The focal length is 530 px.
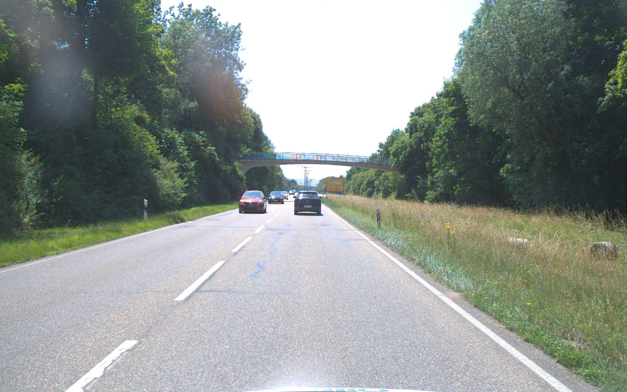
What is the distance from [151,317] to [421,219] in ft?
47.4

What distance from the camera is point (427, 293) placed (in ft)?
26.2

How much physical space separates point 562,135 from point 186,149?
31.1m

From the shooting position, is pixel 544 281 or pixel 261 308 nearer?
pixel 261 308

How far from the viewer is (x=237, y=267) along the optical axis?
1039cm

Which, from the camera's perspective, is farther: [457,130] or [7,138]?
[457,130]

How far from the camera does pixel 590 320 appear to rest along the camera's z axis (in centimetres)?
633

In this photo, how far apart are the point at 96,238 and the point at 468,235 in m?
10.4

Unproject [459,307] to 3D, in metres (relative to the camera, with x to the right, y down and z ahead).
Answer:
(1.90, 1.47, 7.10)

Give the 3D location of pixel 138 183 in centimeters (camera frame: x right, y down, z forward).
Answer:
(-941, -47, 2753)

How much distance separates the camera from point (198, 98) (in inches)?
2167

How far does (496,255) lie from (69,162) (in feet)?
64.4

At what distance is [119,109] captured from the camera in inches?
1288

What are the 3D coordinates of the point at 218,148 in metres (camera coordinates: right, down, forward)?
(-9.99, -4.18, 52.50)

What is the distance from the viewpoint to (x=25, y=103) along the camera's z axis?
2283 cm

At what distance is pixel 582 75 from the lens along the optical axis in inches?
1281

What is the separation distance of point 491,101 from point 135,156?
70.6 ft

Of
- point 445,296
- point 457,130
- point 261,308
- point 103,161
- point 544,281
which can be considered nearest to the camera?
point 261,308

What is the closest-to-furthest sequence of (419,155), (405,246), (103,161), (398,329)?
(398,329)
(405,246)
(103,161)
(419,155)

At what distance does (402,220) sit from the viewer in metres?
22.9

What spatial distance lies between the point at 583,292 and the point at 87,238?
12.2 metres

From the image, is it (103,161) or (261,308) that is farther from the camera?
(103,161)

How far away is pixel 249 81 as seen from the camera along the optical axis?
6152 centimetres
